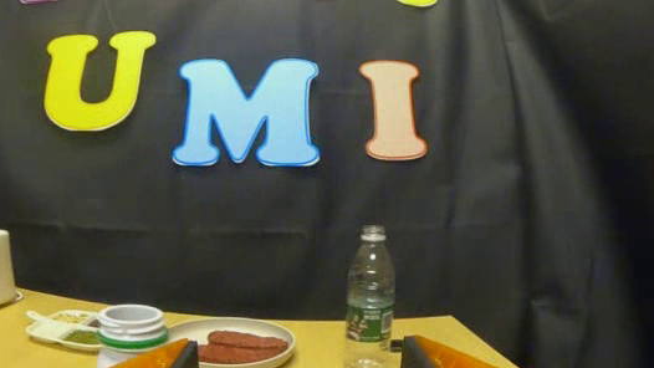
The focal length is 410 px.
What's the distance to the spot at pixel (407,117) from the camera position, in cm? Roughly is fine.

107 cm

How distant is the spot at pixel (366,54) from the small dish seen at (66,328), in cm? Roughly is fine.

103 cm

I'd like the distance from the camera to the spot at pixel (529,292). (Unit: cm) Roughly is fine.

91 cm

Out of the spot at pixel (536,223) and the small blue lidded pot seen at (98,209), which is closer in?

not visible

